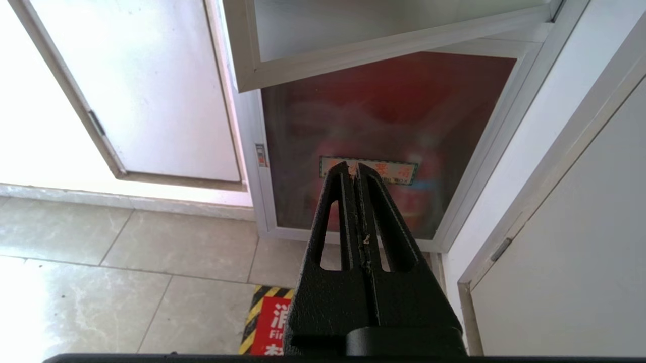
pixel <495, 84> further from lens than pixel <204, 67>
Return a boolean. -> False
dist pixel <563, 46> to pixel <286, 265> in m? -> 1.077 m.
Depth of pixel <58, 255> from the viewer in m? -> 1.294 m.
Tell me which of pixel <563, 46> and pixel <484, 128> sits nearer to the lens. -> Pixel <563, 46>.
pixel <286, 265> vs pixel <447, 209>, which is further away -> Pixel <286, 265>.
